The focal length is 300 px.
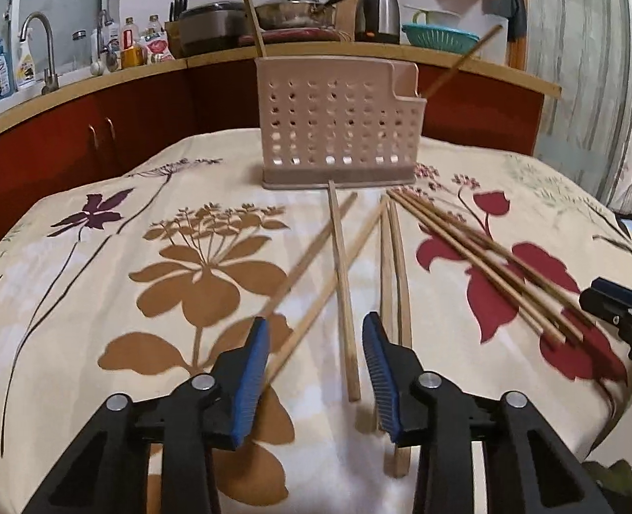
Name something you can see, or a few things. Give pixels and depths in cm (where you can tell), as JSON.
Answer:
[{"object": "sink tap", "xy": [50, 77]}, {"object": "floral tablecloth", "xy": [69, 313], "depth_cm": 17.3}, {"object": "red-fronted counter", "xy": [490, 105], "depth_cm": 58.9}, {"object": "pink perforated utensil holder", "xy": [337, 123], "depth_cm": 28.4}, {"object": "pale chopstick", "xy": [342, 293], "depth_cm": 19.8}]

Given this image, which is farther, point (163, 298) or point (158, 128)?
point (158, 128)

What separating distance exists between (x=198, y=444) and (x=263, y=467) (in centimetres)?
7.8

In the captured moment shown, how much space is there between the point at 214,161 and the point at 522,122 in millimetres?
736

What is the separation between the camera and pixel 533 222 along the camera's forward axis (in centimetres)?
28.4

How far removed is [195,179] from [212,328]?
250 mm

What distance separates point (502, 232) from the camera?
0.264 meters

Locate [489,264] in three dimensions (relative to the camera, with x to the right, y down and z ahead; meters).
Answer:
(0.148, 0.007, 0.224)

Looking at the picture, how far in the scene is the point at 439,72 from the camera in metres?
0.590

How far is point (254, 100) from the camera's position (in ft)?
2.669

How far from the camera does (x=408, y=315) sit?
17.8cm

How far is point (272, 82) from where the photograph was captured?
0.253m

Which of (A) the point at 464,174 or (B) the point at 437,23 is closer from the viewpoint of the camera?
(A) the point at 464,174

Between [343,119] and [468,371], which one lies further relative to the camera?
[343,119]

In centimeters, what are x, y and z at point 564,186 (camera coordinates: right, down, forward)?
(46.1, -12.8, 39.6)

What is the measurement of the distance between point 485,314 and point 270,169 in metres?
0.256

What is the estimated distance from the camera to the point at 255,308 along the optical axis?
0.190 meters

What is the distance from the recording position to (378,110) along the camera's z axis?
11.01 inches
